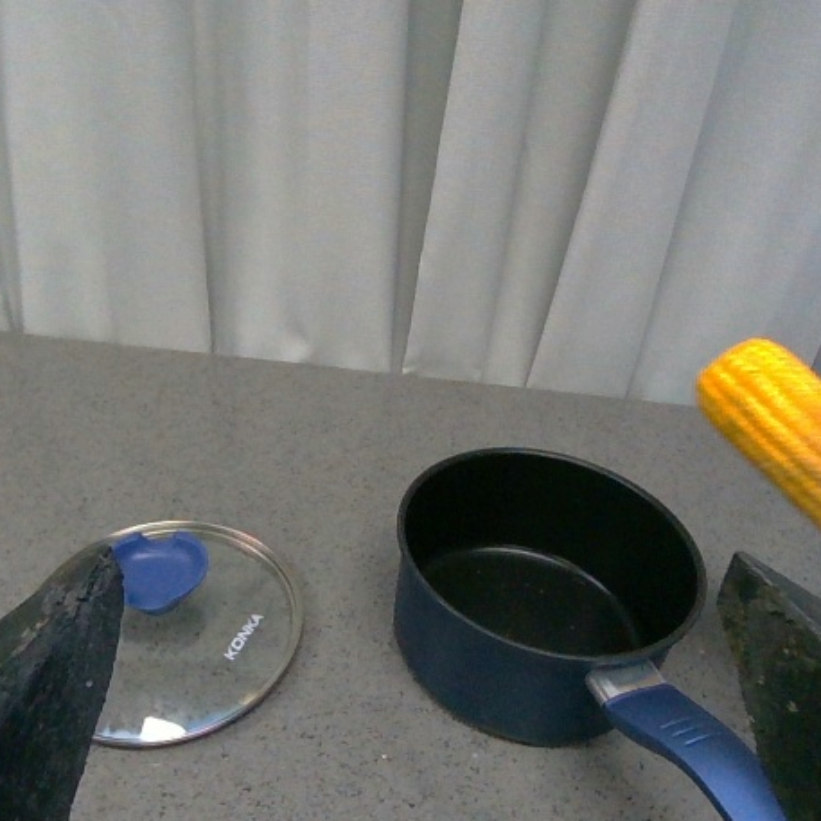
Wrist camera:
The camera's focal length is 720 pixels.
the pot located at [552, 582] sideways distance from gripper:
right: 13 centimeters
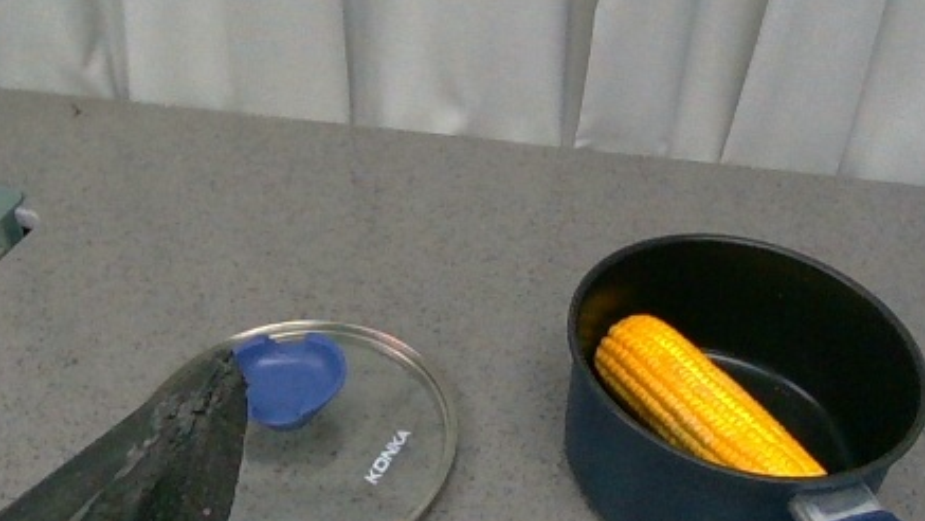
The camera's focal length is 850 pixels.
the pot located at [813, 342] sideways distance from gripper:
right: 16 centimeters
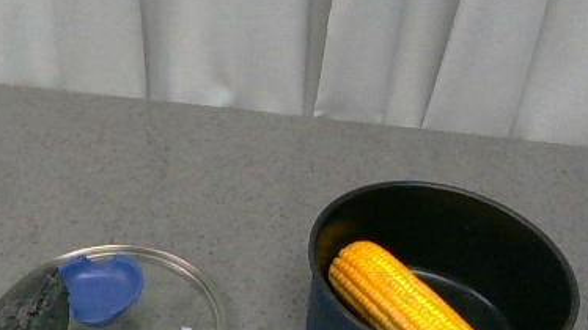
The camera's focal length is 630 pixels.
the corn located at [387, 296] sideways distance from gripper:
right: 7 centimeters
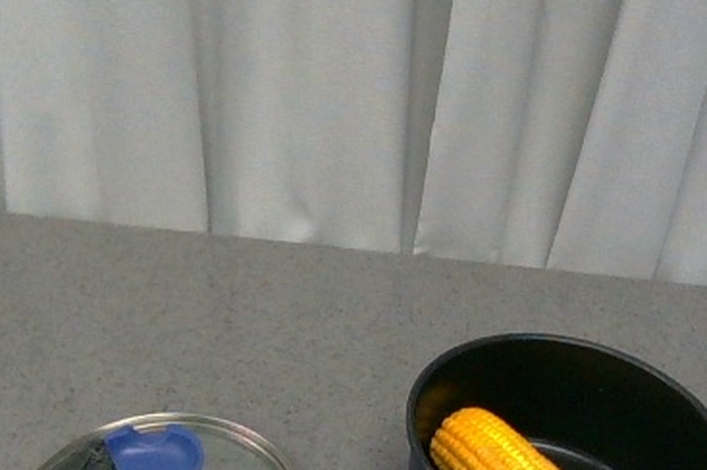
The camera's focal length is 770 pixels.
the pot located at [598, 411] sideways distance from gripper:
right: 14 centimeters
